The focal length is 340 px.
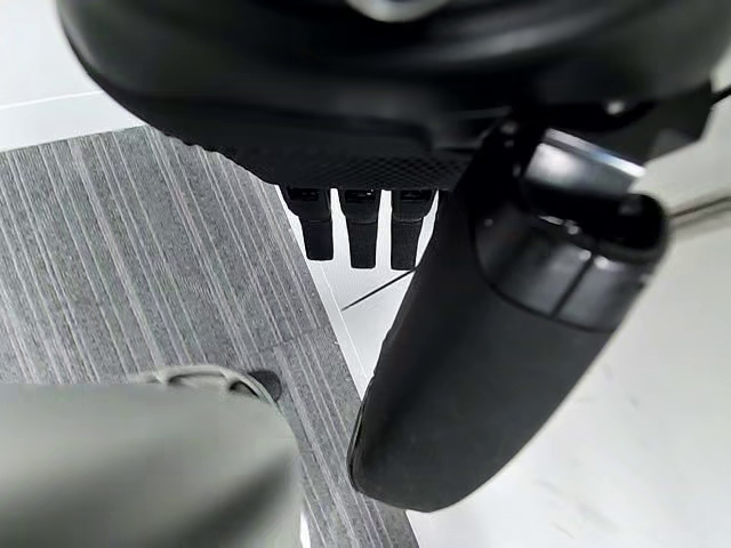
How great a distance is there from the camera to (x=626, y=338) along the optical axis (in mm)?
139

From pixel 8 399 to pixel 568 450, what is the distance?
247 millimetres

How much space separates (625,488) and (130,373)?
23.82 inches

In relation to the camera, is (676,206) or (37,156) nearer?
(676,206)

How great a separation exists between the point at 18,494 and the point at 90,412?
0.03m

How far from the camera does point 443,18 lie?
0.04m

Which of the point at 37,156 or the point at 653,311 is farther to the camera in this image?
the point at 37,156

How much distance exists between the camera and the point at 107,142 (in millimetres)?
547

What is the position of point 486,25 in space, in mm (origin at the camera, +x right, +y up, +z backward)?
(11, 28, -37)

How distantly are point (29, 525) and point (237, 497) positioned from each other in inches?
1.97

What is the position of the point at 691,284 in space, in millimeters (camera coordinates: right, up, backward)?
(102, 2, -112)

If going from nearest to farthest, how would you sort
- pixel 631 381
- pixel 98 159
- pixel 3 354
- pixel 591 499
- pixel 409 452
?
pixel 409 452 < pixel 631 381 < pixel 591 499 < pixel 3 354 < pixel 98 159

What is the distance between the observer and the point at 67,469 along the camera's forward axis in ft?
0.30

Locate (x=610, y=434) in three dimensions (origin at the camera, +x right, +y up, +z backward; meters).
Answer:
(0.109, -0.069, -0.163)

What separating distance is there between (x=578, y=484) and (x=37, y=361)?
66.2 centimetres

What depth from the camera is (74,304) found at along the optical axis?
500 millimetres

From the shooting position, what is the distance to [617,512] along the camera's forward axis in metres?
0.17

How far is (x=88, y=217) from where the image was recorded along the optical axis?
52.2 cm

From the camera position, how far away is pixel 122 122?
0.55m

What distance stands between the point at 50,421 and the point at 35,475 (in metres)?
0.02

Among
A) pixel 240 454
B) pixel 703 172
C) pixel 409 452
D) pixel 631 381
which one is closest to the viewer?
pixel 409 452

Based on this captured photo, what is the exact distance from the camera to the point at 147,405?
117 mm

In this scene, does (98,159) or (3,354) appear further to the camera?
(98,159)
